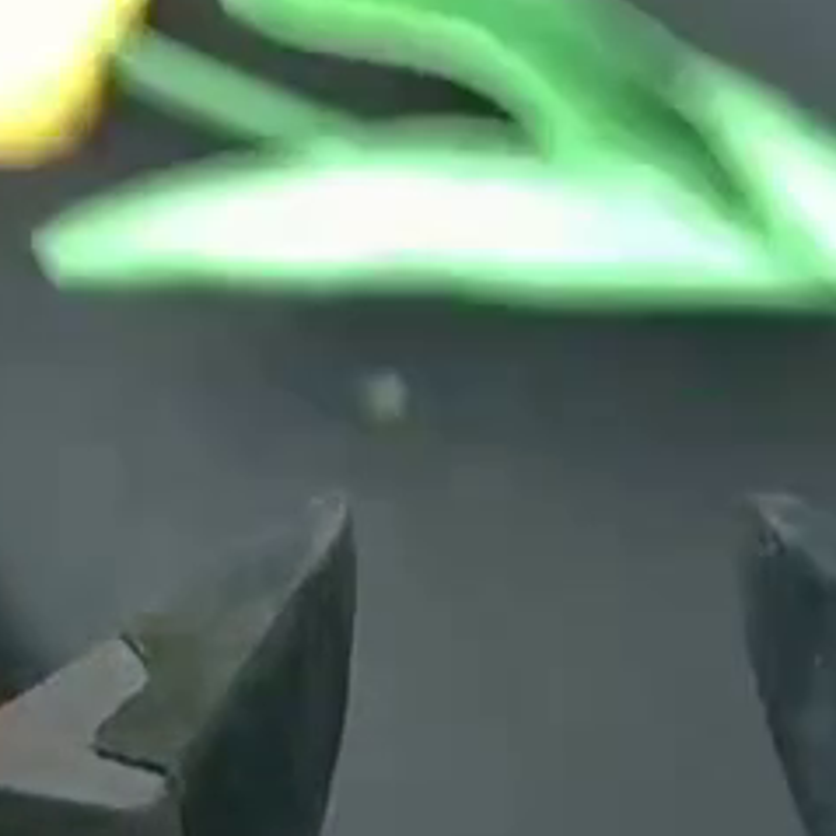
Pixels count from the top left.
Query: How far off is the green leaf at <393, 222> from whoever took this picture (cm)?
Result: 13.7
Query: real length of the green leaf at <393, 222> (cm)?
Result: 8.7
